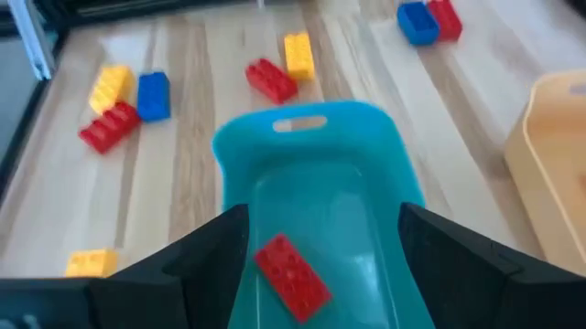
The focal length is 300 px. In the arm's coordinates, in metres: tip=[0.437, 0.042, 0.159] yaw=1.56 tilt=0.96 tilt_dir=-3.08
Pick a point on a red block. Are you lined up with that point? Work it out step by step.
Red block: at (296, 282)
Spot straight below the gripper: (329, 291)
Gap right in the picture ≈ -0.026 m
Gap up in the picture ≈ 0.007 m
Picture right, in the arm's axes = (cos(yaw), sin(yaw)) = (cos(1.56), sin(1.56)) = (0.011, 1.000)
Picture up, in the arm's axes = (-sin(yaw), cos(yaw)) = (-1.000, 0.011)
Move = gap right · picture right + gap up · picture up = -0.026 · (0.011, 1.000) + 0.007 · (-1.000, 0.011) = (-0.007, -0.026) m
New position = tip + move = (0.437, 0.042) + (-0.007, -0.026) = (0.430, 0.016) m
Length of the move = √((-0.007)² + (-0.026)²) = 0.027 m
Lined up (within 0.02 m)? 0.027 ≥ 0.02, so no
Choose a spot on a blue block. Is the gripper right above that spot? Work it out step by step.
Blue block: at (153, 103)
Spot straight below the gripper: (329, 291)
Gap right in the picture ≈ -0.193 m
Gap up in the picture ≈ 0.203 m
Picture right, in the arm's axes = (cos(yaw), sin(yaw)) = (cos(1.56), sin(1.56)) = (0.011, 1.000)
Picture up, in the arm's axes = (-sin(yaw), cos(yaw)) = (-1.000, 0.011)
Move = gap right · picture right + gap up · picture up = -0.193 · (0.011, 1.000) + 0.203 · (-1.000, 0.011) = (-0.205, -0.191) m
New position = tip + move = (0.437, 0.042) + (-0.205, -0.191) = (0.232, -0.149) m
Length of the move = √((-0.205)² + (-0.191)²) = 0.280 m
Lined up (within 0.02 m)? 0.280 ≥ 0.02, so no
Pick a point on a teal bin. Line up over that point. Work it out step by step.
Teal bin: at (322, 179)
Spot straight below the gripper: (329, 291)
Gap right in the picture ≈ -0.001 m
Gap up in the picture ≈ 0.105 m
Picture right, in the arm's axes = (cos(yaw), sin(yaw)) = (cos(1.56), sin(1.56)) = (0.011, 1.000)
Picture up, in the arm's axes = (-sin(yaw), cos(yaw)) = (-1.000, 0.011)
Move = gap right · picture right + gap up · picture up = -0.001 · (0.011, 1.000) + 0.105 · (-1.000, 0.011) = (-0.105, 0.000) m
New position = tip + move = (0.437, 0.042) + (-0.105, 0.000) = (0.332, 0.042) m
Length of the move = √((-0.105)² + 0.000²) = 0.105 m
Lined up to begin with (within 0.02 m)? 0.105 ≥ 0.02, so no
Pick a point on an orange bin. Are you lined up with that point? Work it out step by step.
Orange bin: at (546, 143)
Spot straight below the gripper: (329, 291)
Gap right in the picture ≈ 0.223 m
Gap up in the picture ≈ 0.136 m
Picture right, in the arm's axes = (cos(yaw), sin(yaw)) = (cos(1.56), sin(1.56)) = (0.011, 1.000)
Picture up, in the arm's axes = (-sin(yaw), cos(yaw)) = (-1.000, 0.011)
Move = gap right · picture right + gap up · picture up = 0.223 · (0.011, 1.000) + 0.136 · (-1.000, 0.011) = (-0.134, 0.224) m
New position = tip + move = (0.437, 0.042) + (-0.134, 0.224) = (0.303, 0.266) m
Length of the move = √((-0.134)² + 0.224²) = 0.261 m
Lined up (within 0.02 m)? 0.261 ≥ 0.02, so no
